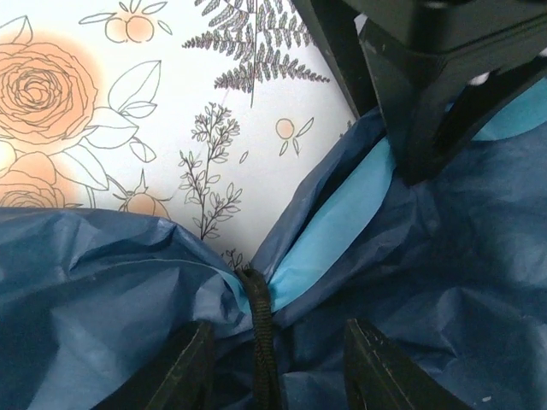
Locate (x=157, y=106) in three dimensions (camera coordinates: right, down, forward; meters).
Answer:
(-0.044, -0.037, 0.139)

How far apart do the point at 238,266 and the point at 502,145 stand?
116mm

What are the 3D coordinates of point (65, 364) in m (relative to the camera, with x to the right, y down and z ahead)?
(-0.049, 0.038, 0.086)

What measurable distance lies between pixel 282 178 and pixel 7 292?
97mm

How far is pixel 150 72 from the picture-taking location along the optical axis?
0.139 metres

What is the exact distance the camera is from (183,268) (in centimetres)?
10.2

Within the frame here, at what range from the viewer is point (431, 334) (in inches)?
4.43

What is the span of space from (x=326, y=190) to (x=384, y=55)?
58 millimetres

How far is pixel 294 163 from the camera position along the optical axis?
152 millimetres

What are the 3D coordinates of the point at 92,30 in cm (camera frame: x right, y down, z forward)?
(-6.6, -6.4, 13.5)

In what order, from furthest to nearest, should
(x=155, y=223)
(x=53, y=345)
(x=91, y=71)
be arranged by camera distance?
(x=91, y=71)
(x=155, y=223)
(x=53, y=345)

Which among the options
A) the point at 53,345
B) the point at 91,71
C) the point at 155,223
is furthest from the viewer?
the point at 91,71

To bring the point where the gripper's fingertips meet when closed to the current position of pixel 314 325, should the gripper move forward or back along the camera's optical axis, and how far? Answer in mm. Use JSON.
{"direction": "forward", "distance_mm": 32}

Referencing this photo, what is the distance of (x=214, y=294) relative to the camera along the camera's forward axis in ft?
0.342

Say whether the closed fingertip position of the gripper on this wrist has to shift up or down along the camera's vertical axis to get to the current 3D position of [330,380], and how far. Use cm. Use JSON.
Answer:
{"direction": "down", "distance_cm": 1.8}

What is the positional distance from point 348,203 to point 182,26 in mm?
95

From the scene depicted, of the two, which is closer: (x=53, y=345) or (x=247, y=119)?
(x=53, y=345)

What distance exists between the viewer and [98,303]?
91mm

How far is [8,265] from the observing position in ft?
0.308

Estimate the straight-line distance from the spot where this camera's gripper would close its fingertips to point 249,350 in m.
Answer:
0.025

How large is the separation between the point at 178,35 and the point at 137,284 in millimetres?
99

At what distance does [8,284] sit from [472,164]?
0.536ft

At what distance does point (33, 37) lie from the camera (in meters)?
0.129

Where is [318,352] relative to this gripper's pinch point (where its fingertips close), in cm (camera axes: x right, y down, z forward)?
(1.2, 1.4, 2.6)

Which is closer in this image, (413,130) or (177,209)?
(413,130)

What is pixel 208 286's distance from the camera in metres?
0.105

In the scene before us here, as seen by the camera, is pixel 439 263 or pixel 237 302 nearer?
pixel 237 302
